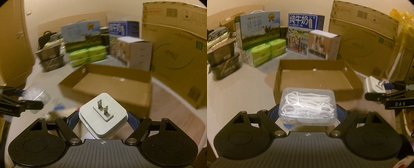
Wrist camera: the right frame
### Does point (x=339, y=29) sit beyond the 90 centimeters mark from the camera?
no

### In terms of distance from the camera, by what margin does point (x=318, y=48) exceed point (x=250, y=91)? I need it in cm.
around 12.3 centimeters

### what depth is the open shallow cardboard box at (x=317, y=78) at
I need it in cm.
around 43.8 centimeters

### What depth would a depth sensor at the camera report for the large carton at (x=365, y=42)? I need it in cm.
around 42.2 centimeters

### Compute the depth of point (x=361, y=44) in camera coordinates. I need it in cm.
around 43.6 centimeters

